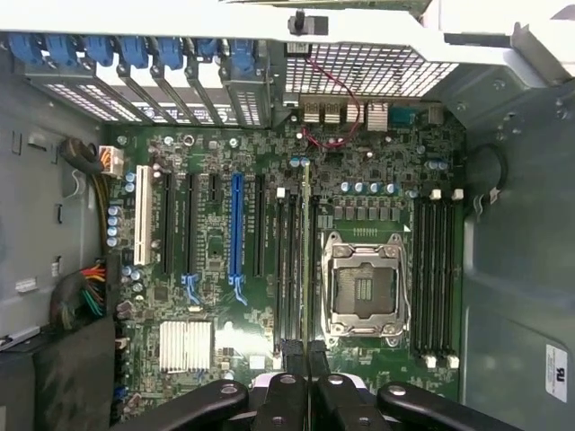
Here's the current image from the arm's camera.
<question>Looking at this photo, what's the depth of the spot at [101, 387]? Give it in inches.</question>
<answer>Roughly 10.7 in</answer>
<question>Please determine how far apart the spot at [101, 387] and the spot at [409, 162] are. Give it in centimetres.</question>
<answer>Roughly 31.8 cm</answer>
